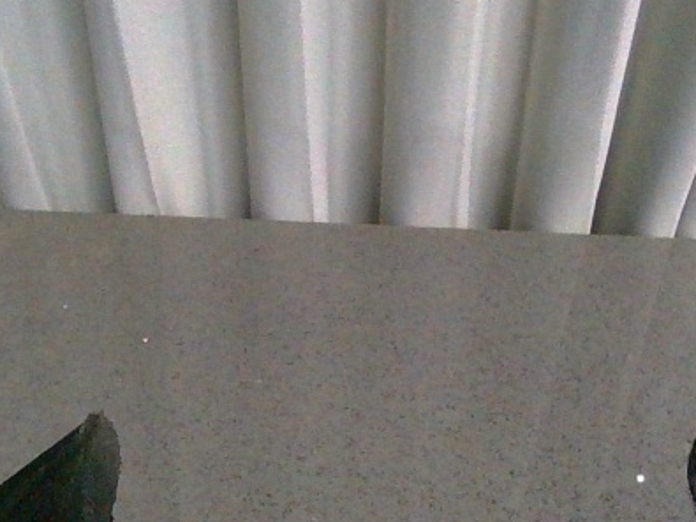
point [555, 247] distance from lens: 68 cm
proximity winner point [210, 6] vs point [411, 394]: point [411, 394]
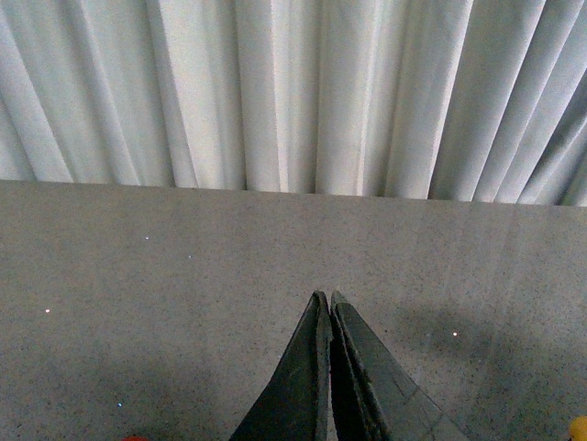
point [388, 255] distance from lens: 53 cm
proximity winner point [160, 320] vs point [213, 244]: point [160, 320]
